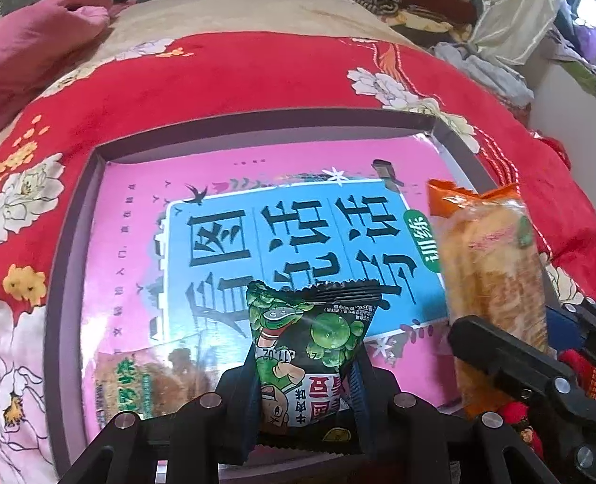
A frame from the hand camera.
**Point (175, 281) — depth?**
6.2 in

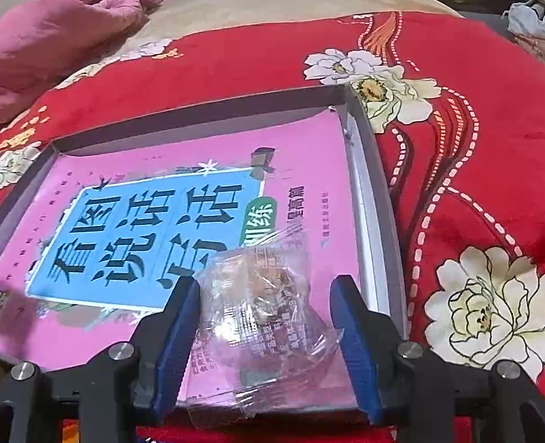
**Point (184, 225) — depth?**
8.5 in

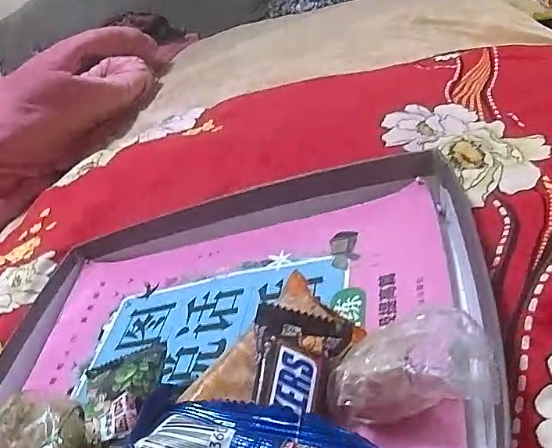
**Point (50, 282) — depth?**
13.9 in

